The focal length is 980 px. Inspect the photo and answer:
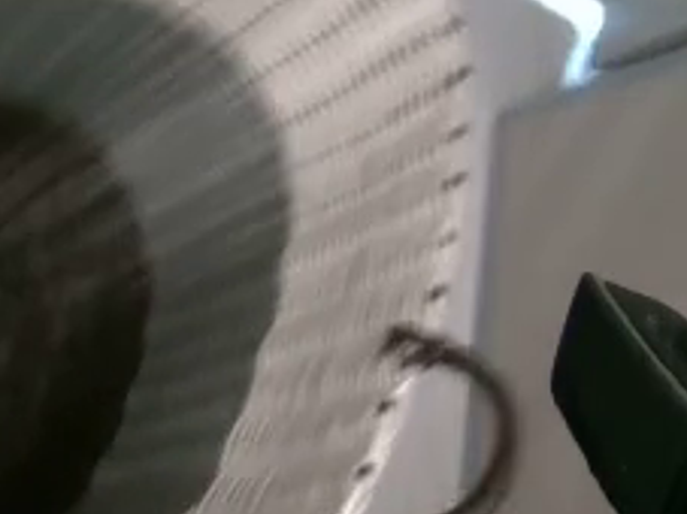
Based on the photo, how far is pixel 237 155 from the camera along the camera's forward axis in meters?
0.71

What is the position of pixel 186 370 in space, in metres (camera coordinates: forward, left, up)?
(0.673, 0.108, -0.078)

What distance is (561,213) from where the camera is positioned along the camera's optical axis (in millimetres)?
1285

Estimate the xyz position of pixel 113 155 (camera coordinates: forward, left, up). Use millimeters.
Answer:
(760, 179, 80)

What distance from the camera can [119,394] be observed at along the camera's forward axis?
28.46 inches

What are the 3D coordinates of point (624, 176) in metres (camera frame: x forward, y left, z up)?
(1.259, -0.318, 0.091)

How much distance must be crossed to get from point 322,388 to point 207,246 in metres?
0.21

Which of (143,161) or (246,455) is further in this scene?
(143,161)

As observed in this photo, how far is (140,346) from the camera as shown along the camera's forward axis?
73.9 cm

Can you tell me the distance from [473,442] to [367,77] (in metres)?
0.66

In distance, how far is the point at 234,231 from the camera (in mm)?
706

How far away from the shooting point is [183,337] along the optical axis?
2.296 feet

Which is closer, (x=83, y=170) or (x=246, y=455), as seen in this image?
(x=246, y=455)

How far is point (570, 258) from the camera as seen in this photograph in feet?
4.08

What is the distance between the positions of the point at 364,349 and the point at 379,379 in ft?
0.11

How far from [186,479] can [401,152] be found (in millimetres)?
233

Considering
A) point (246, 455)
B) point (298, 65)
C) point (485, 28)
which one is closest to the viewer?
point (246, 455)

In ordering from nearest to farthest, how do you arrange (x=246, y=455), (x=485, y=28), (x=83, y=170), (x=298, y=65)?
(x=246, y=455), (x=298, y=65), (x=83, y=170), (x=485, y=28)

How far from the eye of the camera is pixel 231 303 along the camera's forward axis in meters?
0.68

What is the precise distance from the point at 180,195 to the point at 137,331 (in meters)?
0.11

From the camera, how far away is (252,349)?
0.63 meters

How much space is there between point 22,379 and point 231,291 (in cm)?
22.8

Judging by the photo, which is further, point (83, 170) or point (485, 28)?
point (485, 28)
